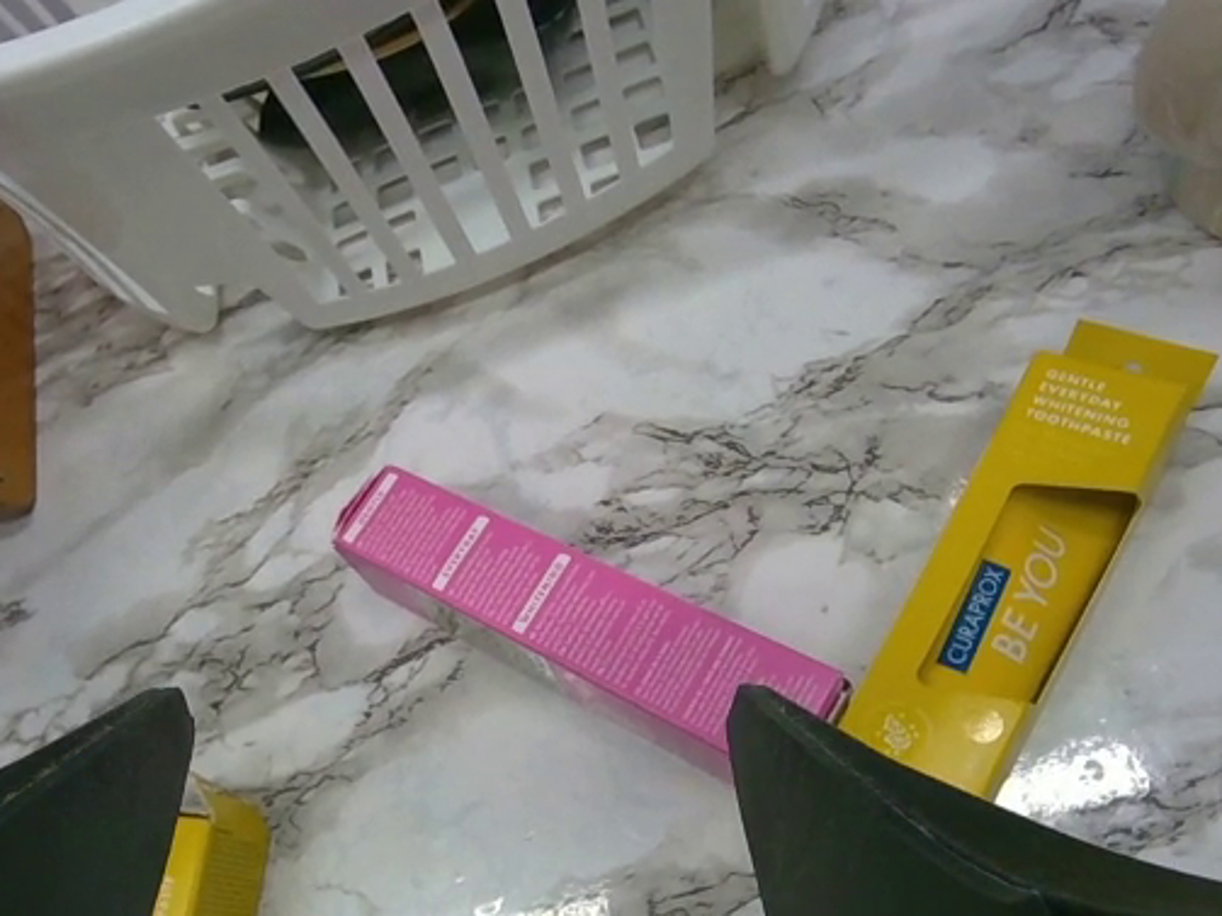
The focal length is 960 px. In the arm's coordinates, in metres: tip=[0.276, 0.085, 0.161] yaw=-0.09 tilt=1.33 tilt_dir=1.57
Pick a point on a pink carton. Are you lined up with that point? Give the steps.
Pink carton: at (640, 654)
Where the gripper would land, going straight down: (648, 862)
Error right in the image ≈ 0.010 m
Error up in the image ≈ 0.048 m
Image right, in the arm's axes = (cos(yaw), sin(yaw)) = (cos(-0.09), sin(-0.09)) = (0.996, -0.090)
Image up, in the arm's axes = (-sin(yaw), cos(yaw)) = (0.090, 0.996)
Move = error right · image right + error up · image up = 0.010 · (0.996, -0.090) + 0.048 · (0.090, 0.996) = (0.014, 0.047) m
Goal = tip + move = (0.276, 0.085) + (0.014, 0.047) = (0.290, 0.132) m
Length of the move = √(0.014² + 0.047²) = 0.049 m
Lined up (within 0.02 m)? 0.049 ≥ 0.02, so no
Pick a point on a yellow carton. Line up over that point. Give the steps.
Yellow carton: at (1028, 547)
Where the gripper would land, going straight down: (648, 862)
Error right in the image ≈ 0.112 m
Error up in the image ≈ 0.068 m
Image right, in the arm's axes = (cos(yaw), sin(yaw)) = (cos(-0.09), sin(-0.09)) = (0.996, -0.090)
Image up, in the arm's axes = (-sin(yaw), cos(yaw)) = (0.090, 0.996)
Move = error right · image right + error up · image up = 0.112 · (0.996, -0.090) + 0.068 · (0.090, 0.996) = (0.118, 0.058) m
Goal = tip + move = (0.276, 0.085) + (0.118, 0.058) = (0.394, 0.143) m
Length of the move = √(0.118² + 0.058²) = 0.131 m
Already lined up (within 0.02 m)? 0.131 ≥ 0.02, so no
